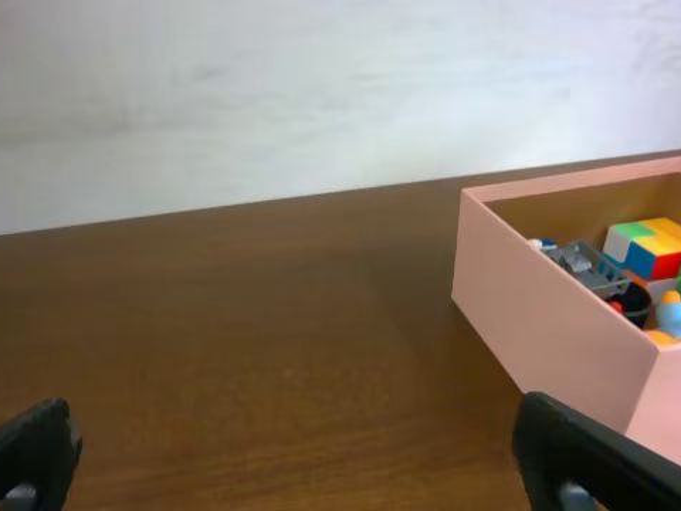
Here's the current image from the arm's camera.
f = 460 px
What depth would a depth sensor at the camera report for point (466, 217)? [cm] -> Approx. 36.6 centimetres.
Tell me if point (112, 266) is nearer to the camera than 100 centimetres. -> Yes.
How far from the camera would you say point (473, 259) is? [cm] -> Approx. 36.6 centimetres.
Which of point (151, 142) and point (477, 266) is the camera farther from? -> Point (151, 142).
